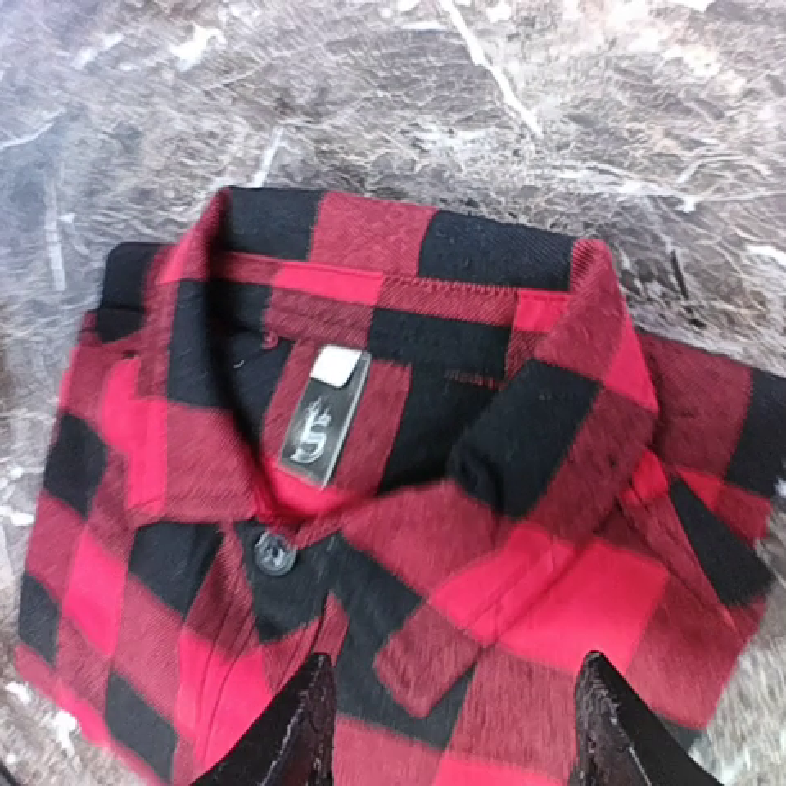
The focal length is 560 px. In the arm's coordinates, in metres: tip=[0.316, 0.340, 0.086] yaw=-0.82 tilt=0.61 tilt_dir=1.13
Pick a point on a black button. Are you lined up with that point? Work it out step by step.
Black button: pixel (274, 555)
Spot straight below the gripper: (497, 617)
Offset right in the picture ~ -0.063 m
Offset up in the picture ~ 0.013 m
Picture right, in the arm's axes = (cos(yaw), sin(yaw)) = (cos(-0.82), sin(-0.82)) = (0.682, -0.731)
Picture up, in the arm's axes = (-sin(yaw), cos(yaw)) = (0.731, 0.682)
Move = offset right * picture right + offset up * picture up = -0.063 * (0.682, -0.731) + 0.013 * (0.731, 0.682) = (-0.033, 0.055) m
Target = tip + move = (0.316, 0.340) + (-0.033, 0.055) = (0.283, 0.395) m
Distance to move = sqrt((-0.033)**2 + 0.055**2) = 0.064 m
Lined up (within 0.02 m)? 0.064 >= 0.02, so no
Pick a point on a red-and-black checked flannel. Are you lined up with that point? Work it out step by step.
Red-and-black checked flannel: pixel (551, 490)
Spot straight below the gripper: (497, 617)
Offset right in the picture ~ 0.013 m
Offset up in the picture ~ 0.033 m
Picture right, in the arm's axes = (cos(yaw), sin(yaw)) = (cos(-0.82), sin(-0.82)) = (0.682, -0.731)
Picture up, in the arm's axes = (-sin(yaw), cos(yaw)) = (0.731, 0.682)
Move = offset right * picture right + offset up * picture up = 0.013 * (0.682, -0.731) + 0.033 * (0.731, 0.682) = (0.033, 0.013) m
Target = tip + move = (0.316, 0.340) + (0.033, 0.013) = (0.349, 0.353) m
Distance to move = sqrt(0.033**2 + 0.013**2) = 0.035 m
Lined up (within 0.02 m)? 0.035 >= 0.02, so no
